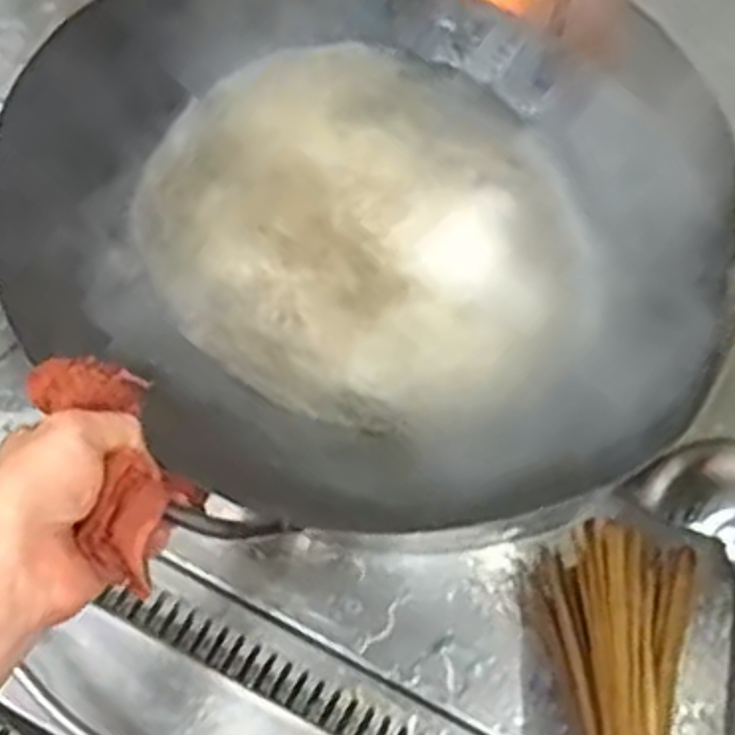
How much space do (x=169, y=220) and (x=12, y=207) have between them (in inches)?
5.93

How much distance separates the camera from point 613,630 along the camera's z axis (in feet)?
2.49

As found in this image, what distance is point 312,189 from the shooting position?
0.80 m

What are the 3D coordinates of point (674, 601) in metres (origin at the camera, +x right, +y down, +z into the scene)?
(0.201, 0.155, 0.788)

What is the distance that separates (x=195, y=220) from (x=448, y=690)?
36.4 cm

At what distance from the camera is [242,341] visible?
739 millimetres

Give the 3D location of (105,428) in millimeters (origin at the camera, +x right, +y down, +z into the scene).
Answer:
(-118, 28, 518)

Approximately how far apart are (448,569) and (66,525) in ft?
1.34

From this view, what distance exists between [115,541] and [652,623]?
1.350ft

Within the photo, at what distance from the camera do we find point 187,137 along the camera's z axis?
2.605 feet

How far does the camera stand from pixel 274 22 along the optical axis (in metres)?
0.82

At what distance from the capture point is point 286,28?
32.39 inches

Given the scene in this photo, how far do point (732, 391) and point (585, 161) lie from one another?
237 mm

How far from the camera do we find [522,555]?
33.90 inches

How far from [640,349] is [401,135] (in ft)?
0.82

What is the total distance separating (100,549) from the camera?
505 mm

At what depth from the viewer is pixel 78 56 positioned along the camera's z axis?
728 mm

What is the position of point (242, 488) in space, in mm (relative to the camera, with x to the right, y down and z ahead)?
(-65, 62, 597)
